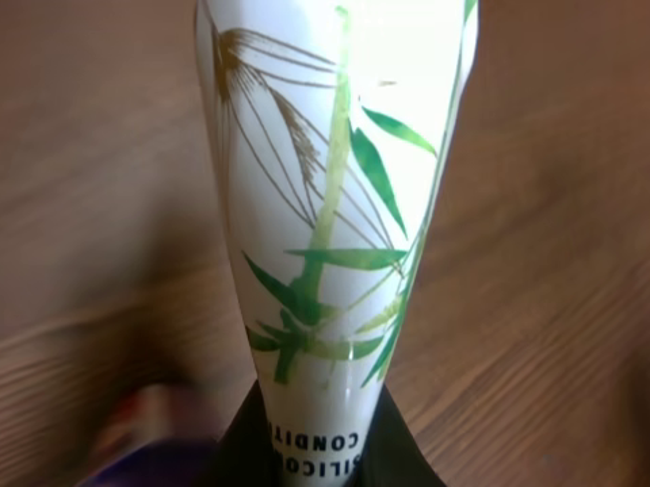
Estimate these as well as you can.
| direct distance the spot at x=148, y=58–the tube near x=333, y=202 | 10.9 inches |
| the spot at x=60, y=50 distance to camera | 10.5 inches |
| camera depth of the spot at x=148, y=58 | 11.2 inches |
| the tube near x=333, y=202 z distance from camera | 2.4 inches |
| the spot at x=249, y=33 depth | 2.4 inches |
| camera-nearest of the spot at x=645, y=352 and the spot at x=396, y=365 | The spot at x=396, y=365 |
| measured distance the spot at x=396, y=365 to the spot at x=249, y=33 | 11.6 inches |
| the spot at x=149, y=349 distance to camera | 10.5 inches |
